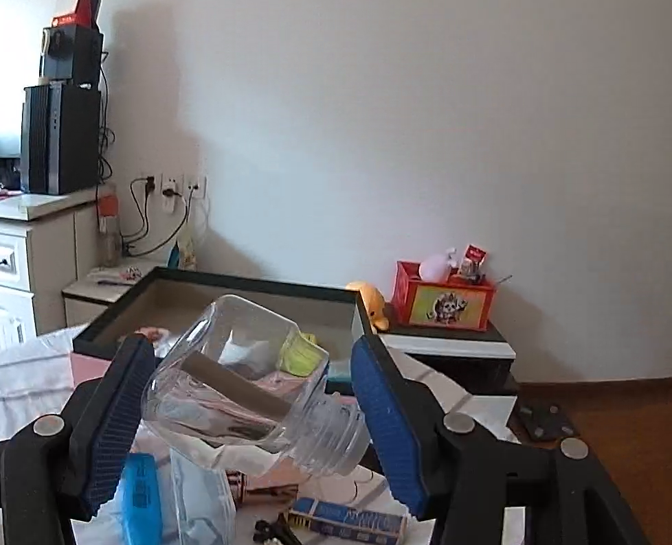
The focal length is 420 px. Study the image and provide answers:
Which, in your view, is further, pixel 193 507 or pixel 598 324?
pixel 598 324

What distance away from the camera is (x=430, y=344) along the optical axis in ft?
4.254

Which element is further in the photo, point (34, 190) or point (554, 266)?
point (554, 266)

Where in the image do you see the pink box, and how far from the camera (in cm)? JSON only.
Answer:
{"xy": [88, 367], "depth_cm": 32.5}

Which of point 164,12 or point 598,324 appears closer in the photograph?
point 164,12

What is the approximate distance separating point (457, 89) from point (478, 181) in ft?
1.129

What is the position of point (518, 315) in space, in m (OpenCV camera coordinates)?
(0.772, 0.188, 1.662)

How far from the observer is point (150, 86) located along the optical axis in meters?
1.340

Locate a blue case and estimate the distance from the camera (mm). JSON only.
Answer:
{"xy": [140, 508], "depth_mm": 221}

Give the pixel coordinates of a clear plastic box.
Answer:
(202, 515)

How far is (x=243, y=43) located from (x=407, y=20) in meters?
0.608

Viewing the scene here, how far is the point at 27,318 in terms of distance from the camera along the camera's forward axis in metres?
1.014

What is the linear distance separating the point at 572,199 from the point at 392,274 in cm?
83.2

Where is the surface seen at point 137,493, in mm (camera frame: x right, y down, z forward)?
(-123, 152, 234)

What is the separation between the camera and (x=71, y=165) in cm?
116.3

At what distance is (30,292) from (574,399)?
7.447 ft

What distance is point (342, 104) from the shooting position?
1.404 m

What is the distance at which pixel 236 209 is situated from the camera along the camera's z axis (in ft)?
4.863

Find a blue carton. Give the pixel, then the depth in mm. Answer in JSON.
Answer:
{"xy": [347, 519], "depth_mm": 253}

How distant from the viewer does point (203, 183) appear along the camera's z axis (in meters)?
1.451

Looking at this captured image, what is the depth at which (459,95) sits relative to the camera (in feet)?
4.639

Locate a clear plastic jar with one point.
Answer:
(251, 399)
